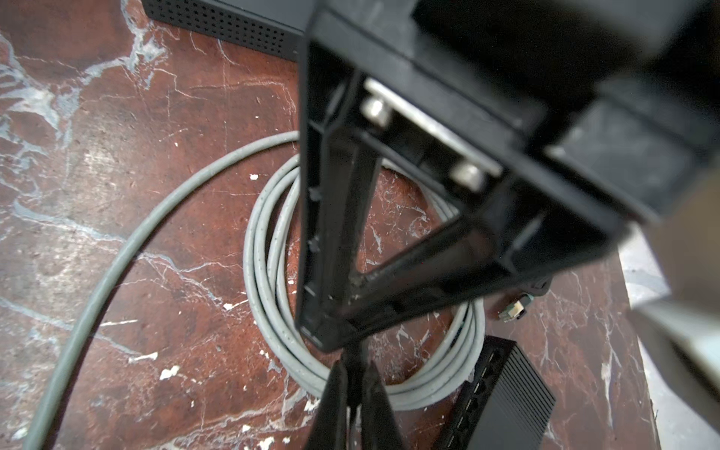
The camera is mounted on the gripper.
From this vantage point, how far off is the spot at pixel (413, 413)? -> 19.5 centimetres
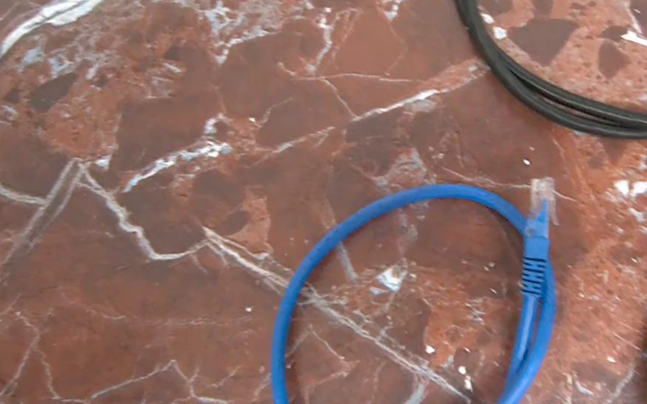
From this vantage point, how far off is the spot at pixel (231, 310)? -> 24.2 centimetres
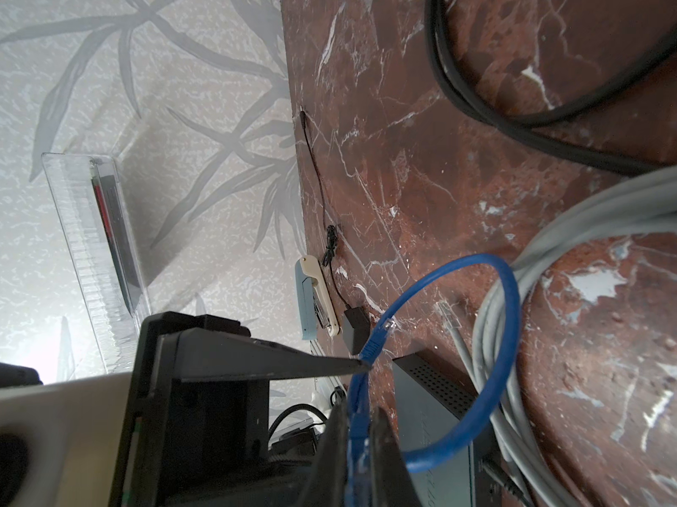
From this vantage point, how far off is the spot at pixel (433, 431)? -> 22.8 centimetres
